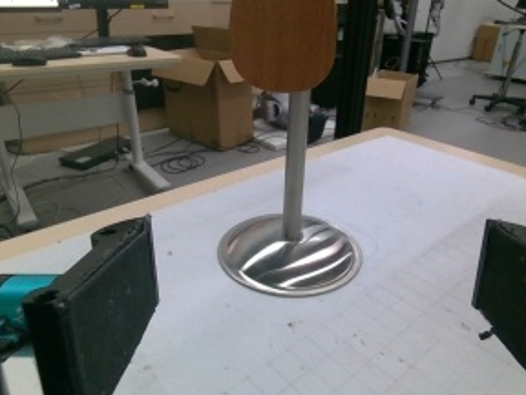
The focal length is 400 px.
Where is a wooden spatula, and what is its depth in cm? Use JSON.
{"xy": [282, 30], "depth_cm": 27.4}
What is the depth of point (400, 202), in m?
0.525
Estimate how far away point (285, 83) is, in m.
0.287
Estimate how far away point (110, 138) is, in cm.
250.9
